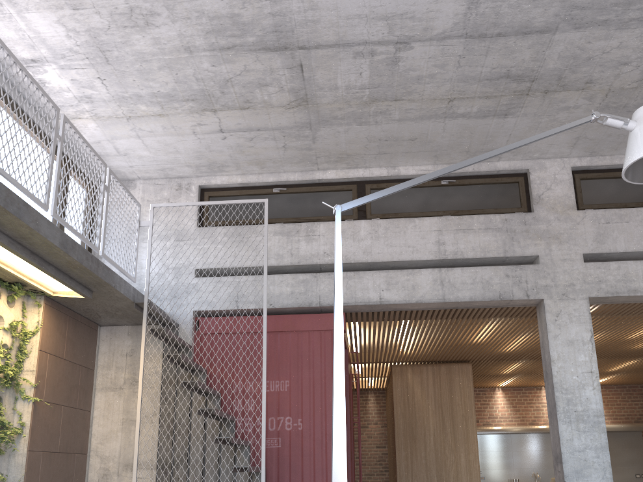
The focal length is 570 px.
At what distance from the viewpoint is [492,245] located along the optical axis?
7163 mm

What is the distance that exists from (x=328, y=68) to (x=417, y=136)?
63.1 inches

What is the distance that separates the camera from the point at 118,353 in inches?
275

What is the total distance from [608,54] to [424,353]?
559 cm

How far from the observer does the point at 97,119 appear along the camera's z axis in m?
6.68

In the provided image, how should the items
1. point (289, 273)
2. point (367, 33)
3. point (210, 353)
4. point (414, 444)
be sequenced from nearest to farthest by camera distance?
point (367, 33) < point (210, 353) < point (289, 273) < point (414, 444)

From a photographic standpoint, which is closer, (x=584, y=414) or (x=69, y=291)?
(x=69, y=291)

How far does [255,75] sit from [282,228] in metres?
2.08

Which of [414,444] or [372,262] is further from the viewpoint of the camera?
[414,444]

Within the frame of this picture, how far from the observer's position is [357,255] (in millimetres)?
7253

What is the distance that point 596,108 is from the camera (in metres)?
6.59

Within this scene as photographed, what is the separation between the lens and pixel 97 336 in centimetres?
705

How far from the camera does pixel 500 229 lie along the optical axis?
7.23m

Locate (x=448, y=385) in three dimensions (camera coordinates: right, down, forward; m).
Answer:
(2.36, 2.67, 10.30)

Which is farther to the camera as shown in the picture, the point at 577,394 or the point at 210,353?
the point at 210,353

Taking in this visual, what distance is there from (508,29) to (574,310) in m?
3.28

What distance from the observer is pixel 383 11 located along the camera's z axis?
529 cm

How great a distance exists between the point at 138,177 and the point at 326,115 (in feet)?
9.29

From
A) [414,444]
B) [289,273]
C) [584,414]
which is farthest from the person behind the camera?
[414,444]

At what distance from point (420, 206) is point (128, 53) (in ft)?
12.6

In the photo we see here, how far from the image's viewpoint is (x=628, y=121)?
11.9 feet

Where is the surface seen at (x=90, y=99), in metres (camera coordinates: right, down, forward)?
(-2.44, -1.47, 6.35)

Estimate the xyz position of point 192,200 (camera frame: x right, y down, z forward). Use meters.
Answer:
(-1.71, -0.52, 7.74)
